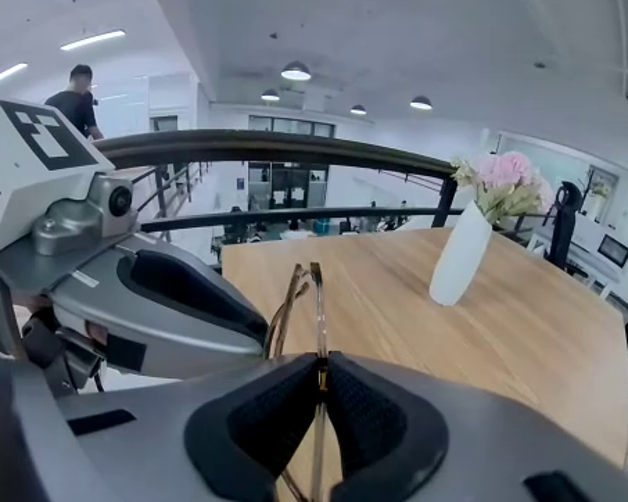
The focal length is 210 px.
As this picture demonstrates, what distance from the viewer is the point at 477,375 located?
22.5cm

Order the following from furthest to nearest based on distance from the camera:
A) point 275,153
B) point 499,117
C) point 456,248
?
point 499,117 → point 275,153 → point 456,248

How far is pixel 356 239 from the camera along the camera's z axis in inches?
22.97

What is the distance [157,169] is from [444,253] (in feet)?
5.892

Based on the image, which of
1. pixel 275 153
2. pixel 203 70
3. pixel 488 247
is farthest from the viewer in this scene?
pixel 203 70

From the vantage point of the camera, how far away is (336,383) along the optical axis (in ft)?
0.309

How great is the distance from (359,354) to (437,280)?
0.704 ft

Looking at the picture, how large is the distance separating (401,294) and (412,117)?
6.231m

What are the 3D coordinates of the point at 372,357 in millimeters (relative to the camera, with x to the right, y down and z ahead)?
(78, 145, 260)

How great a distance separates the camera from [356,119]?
5439 mm

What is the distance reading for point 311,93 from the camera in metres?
4.643

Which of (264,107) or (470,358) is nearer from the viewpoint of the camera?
(470,358)

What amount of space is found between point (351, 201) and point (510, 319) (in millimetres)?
5947

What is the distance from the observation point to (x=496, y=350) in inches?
10.18

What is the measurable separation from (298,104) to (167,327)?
6.434 m

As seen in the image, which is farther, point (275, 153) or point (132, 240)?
point (275, 153)

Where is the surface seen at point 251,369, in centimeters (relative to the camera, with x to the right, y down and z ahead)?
(-2.8, 5.3, 8.6)

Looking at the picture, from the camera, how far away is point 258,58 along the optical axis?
337.4 centimetres

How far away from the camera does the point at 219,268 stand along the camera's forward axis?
0.603 meters

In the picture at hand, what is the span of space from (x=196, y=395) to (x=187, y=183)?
3.016 m

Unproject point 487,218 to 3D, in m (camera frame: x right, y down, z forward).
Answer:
(0.274, -0.051, 0.268)

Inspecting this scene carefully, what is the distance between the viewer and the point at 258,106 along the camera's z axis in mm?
4894

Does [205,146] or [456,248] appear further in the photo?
[205,146]
